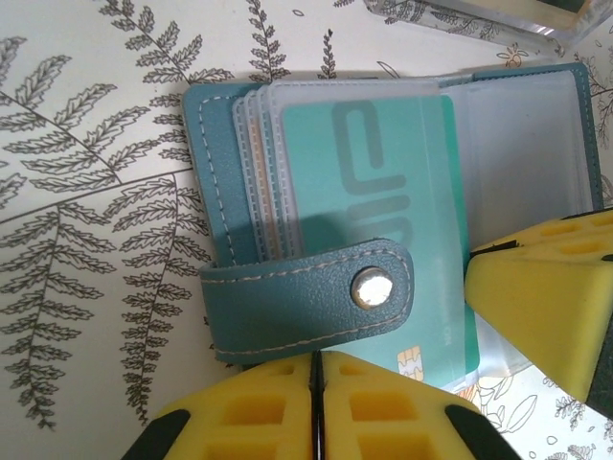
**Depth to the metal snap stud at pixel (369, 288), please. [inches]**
3.1in.

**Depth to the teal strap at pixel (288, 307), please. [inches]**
3.0in.

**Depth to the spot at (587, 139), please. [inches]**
6.4in.

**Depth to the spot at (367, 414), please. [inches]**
2.7in.

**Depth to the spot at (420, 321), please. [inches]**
4.2in.

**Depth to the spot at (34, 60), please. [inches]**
3.0in.

